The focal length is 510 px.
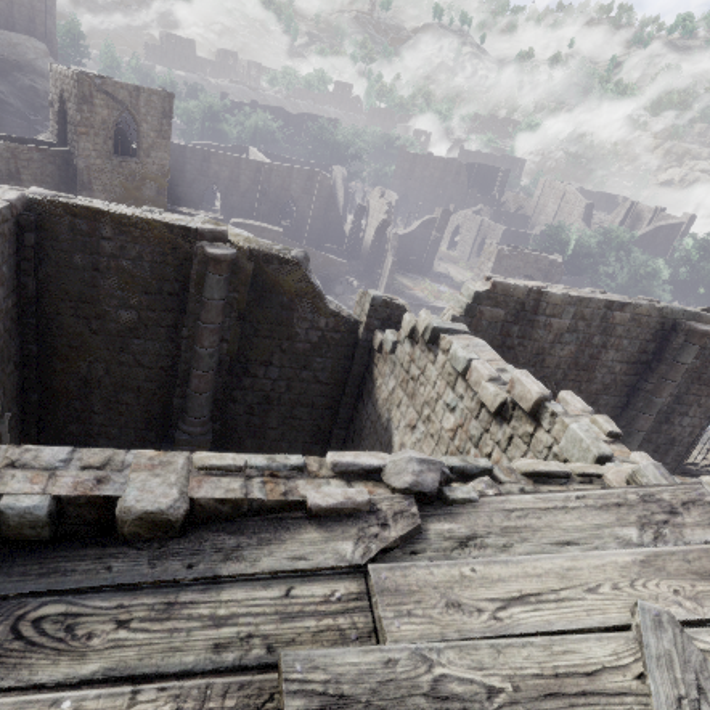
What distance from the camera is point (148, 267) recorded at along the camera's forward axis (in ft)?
40.5

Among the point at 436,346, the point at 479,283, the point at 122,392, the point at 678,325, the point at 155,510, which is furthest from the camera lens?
the point at 678,325

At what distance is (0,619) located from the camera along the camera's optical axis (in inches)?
137

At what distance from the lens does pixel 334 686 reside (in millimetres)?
3196

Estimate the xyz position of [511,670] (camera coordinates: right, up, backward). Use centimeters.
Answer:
(103, -211, -347)

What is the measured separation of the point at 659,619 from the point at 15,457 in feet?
16.9

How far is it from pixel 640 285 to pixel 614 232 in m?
9.37

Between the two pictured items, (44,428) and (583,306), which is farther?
(583,306)

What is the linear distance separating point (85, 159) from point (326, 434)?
26239 millimetres

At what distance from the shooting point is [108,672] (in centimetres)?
329

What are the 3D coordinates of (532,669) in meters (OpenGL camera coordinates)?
(1.18, -2.11, -3.51)

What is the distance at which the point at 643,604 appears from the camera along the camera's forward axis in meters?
3.96

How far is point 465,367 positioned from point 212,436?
8.23 meters

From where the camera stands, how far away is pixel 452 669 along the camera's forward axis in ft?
11.2

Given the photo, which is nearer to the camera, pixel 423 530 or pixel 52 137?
pixel 423 530

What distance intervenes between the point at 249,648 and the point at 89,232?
11070mm

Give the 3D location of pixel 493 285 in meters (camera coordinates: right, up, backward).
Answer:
(3.86, 1.95, -15.00)

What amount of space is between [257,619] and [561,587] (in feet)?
7.81

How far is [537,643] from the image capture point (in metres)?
3.67

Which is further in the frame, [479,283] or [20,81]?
[20,81]

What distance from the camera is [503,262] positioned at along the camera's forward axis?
48864 millimetres

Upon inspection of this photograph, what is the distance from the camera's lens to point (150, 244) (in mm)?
12221

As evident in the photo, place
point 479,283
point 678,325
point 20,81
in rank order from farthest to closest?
point 20,81 → point 678,325 → point 479,283
